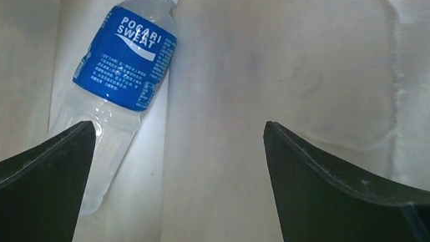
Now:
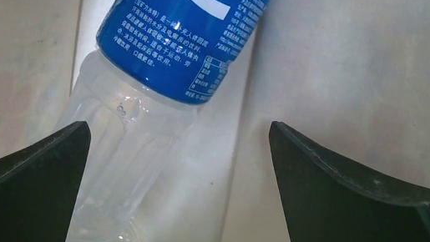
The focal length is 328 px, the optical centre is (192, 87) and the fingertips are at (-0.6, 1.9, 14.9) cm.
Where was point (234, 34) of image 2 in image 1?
[158, 68]
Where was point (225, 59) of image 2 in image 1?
[155, 83]
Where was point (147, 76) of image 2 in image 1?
[113, 96]
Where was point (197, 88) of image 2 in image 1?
[142, 101]
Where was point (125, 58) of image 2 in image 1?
[99, 88]
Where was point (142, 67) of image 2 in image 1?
[110, 91]
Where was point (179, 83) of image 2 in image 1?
[132, 98]
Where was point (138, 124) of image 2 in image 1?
[108, 126]
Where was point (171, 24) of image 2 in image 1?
[125, 66]
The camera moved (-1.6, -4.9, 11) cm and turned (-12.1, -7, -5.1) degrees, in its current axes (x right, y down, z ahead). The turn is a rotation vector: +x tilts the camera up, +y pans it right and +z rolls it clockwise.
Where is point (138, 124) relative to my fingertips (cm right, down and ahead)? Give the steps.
Same point in image 1: (108, 126)
Lens distortion: small
Corrected for the turn = (108, 126) rotated by (12.1, 7, 5.1) degrees = (150, 51)
Parallax in y = 51 - 124 = -73 px
Pixels from centre = 51 - 87 = -36 px
Depth = (focal length × move down - pixels from centre × move ahead) / parallax = (328 × (-4.9) - (-36) × 11) / (-73) = (-1607.2 - (-396)) / (-73) = -1211.2 / (-73) = 16.6 cm
Right of the camera = (x - centre x) × depth / focal length = (138 - 192) × 16.6 / 328 = -2.7 cm
Down from the camera = (y - centre y) × depth / focal length = (124 - 87) × 16.6 / 328 = 1.9 cm
Offset = (right, down, depth) - fingertips = (-2.7, 1.9, 16.6) - (-0.6, 1.9, 14.9) = (-2.1, 0.0, 1.7) cm
Between the fingers? maybe
